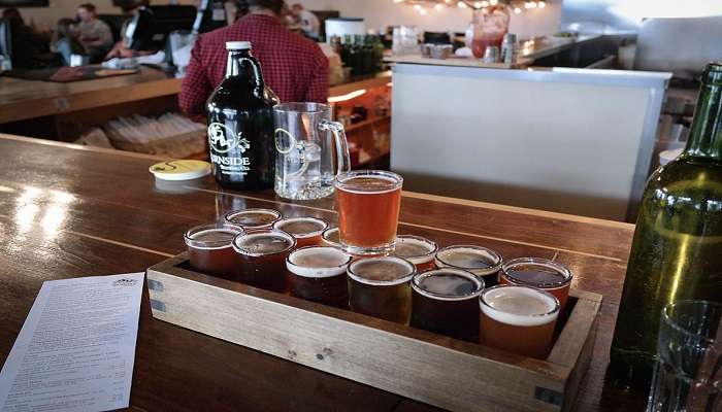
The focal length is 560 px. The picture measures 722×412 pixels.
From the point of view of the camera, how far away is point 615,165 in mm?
2496

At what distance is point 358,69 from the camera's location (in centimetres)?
433

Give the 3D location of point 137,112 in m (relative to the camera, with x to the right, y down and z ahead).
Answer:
(-1.38, -0.58, 3.48)

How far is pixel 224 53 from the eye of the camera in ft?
8.48

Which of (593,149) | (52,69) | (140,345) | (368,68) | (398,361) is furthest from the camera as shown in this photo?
(368,68)

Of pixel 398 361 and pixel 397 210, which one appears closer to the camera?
pixel 398 361

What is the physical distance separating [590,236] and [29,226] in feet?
3.89

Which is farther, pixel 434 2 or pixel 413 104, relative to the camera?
pixel 434 2

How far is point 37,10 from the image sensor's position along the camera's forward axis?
8.08 meters

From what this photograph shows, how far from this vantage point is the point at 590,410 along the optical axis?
25.8 inches

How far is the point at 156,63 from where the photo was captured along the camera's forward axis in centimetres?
380

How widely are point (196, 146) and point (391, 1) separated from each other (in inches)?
307

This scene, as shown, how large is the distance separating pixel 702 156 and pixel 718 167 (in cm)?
2

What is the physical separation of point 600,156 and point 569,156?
0.44ft

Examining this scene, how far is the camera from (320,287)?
753mm

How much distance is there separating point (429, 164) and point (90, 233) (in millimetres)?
2037

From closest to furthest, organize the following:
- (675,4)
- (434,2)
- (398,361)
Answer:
(398,361) → (675,4) → (434,2)

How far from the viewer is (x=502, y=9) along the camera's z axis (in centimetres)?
267

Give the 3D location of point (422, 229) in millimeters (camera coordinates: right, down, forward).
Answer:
(129, 49, 1185)

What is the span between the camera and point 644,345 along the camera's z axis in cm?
68

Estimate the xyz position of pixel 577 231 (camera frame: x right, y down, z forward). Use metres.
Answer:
(0.46, 0.05, 1.19)

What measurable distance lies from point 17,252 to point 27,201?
0.33 m

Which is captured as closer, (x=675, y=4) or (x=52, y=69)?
(x=52, y=69)
